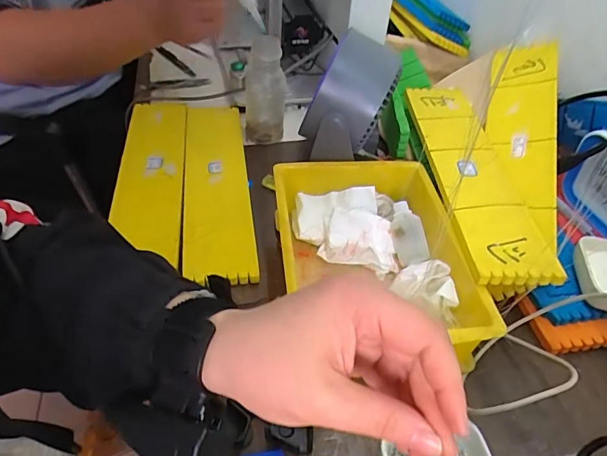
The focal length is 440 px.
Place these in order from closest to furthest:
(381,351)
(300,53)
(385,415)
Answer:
(385,415) < (381,351) < (300,53)

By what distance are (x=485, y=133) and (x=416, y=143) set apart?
0.300ft

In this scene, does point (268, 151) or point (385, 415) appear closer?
point (385, 415)

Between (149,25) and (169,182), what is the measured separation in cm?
22.5

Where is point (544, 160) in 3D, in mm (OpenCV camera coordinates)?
(284, -79, 521)

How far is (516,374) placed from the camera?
1.373 feet

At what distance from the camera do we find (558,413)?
0.387m

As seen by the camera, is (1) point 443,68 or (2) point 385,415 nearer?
(2) point 385,415

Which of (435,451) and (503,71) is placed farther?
(503,71)

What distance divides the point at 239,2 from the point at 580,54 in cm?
46.9

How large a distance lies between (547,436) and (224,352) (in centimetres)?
31.0

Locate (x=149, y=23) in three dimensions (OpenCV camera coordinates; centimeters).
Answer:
(-21.6, -28.6, 62.0)

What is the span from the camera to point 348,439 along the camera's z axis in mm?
367

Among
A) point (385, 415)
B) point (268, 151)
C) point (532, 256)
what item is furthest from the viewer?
point (268, 151)

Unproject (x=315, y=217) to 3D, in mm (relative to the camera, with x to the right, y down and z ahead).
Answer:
(14, -12, 511)

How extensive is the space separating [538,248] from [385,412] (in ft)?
0.957

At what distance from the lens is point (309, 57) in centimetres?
76.2

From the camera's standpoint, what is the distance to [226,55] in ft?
2.936

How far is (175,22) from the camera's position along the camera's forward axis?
0.590m

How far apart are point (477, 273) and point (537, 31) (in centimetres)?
42.8

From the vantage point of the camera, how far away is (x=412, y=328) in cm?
20.2

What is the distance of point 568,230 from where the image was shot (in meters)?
0.526

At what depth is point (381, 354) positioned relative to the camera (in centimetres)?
23.3
